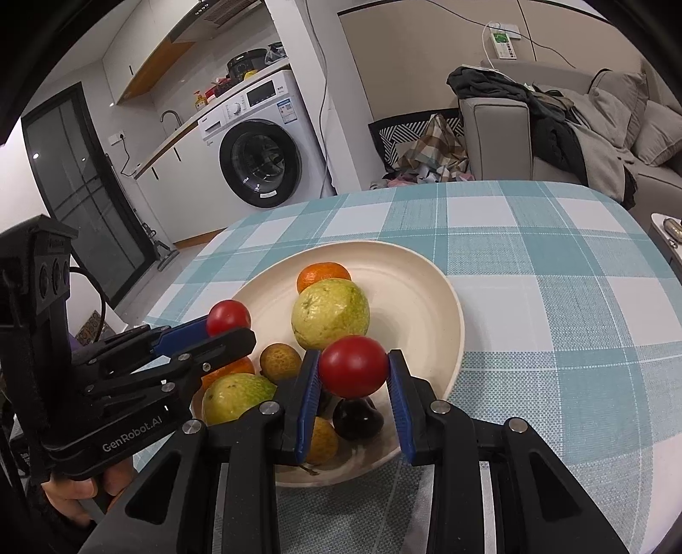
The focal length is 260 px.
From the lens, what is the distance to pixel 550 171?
1.922 feet

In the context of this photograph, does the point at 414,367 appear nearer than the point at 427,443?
No

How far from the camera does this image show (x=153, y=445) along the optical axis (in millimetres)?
151

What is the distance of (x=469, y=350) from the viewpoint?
0.150m

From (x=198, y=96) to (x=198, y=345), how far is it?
217.3 cm

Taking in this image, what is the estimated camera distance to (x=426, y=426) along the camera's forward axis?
0.072 meters

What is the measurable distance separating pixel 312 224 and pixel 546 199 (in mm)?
315

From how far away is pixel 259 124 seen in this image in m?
0.924

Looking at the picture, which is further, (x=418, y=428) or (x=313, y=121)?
(x=313, y=121)

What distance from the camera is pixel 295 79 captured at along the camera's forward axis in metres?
0.815

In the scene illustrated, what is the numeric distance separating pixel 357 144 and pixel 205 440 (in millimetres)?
1281

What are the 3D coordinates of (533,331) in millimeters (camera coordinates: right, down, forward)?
(119, 24, 142)

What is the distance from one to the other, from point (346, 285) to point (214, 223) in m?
1.853

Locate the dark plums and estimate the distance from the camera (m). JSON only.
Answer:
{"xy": [356, 420], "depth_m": 0.116}

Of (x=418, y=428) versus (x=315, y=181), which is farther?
(x=315, y=181)

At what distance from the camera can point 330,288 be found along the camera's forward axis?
0.150 m

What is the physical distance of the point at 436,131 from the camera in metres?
1.155

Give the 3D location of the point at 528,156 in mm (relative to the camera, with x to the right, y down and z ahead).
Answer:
(553, -436, 599)
